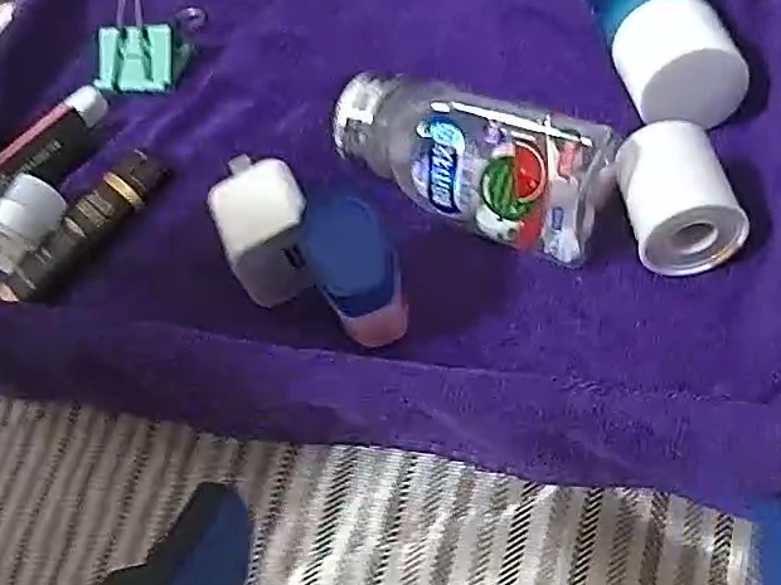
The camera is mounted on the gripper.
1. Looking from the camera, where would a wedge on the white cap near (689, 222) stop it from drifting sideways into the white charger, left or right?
left
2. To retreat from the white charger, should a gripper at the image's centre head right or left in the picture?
right
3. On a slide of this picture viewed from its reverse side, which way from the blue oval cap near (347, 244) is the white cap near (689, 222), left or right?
left
